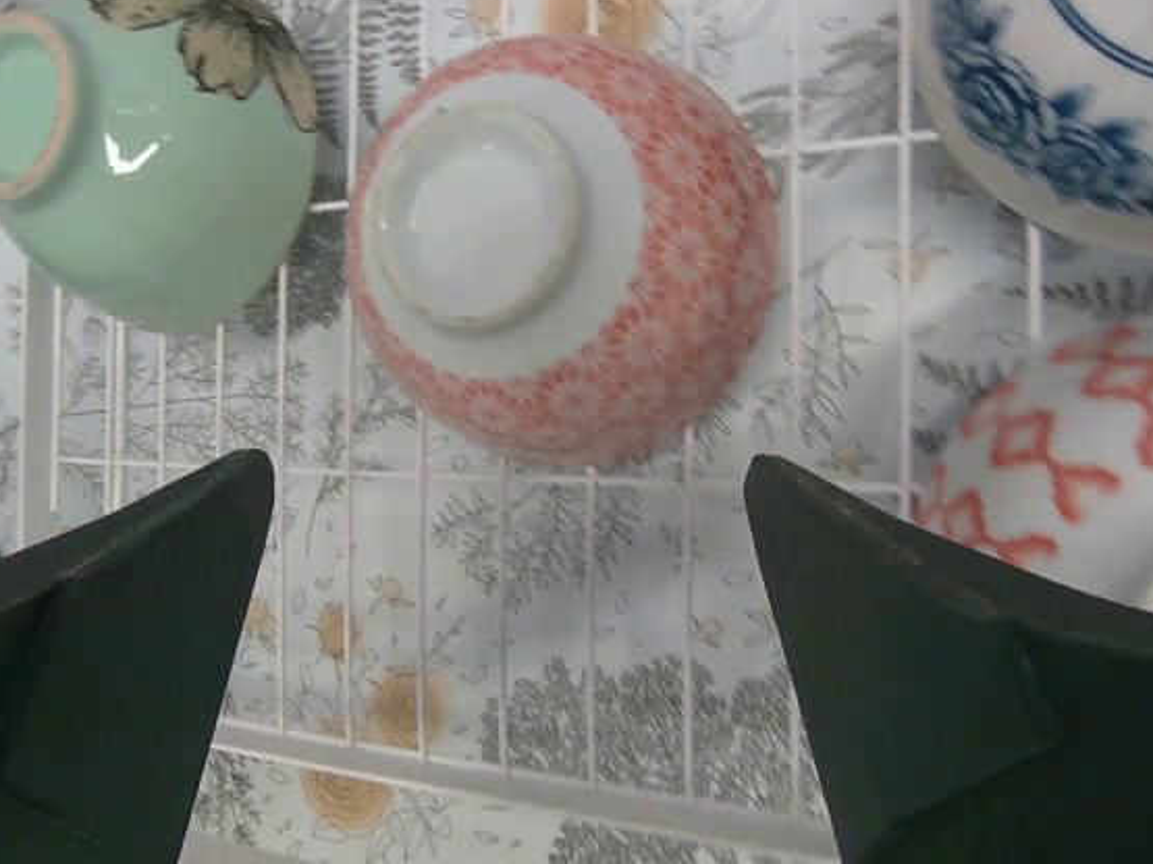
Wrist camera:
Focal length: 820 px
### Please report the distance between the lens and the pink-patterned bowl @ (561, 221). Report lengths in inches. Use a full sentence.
From the viewpoint of this photo, the pink-patterned bowl @ (561, 221) is 6.6 in away.

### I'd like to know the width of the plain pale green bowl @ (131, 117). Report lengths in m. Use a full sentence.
The plain pale green bowl @ (131, 117) has a width of 0.104 m.

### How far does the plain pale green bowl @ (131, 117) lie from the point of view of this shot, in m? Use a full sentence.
Measured from the camera, the plain pale green bowl @ (131, 117) is 0.224 m away.

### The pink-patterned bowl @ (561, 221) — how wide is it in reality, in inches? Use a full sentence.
The pink-patterned bowl @ (561, 221) is approximately 4.0 in in width.

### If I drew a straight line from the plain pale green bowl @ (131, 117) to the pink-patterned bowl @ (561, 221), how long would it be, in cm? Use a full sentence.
The estimated distance from the pink-patterned bowl @ (561, 221) to the plain pale green bowl @ (131, 117) is 13.4 cm.

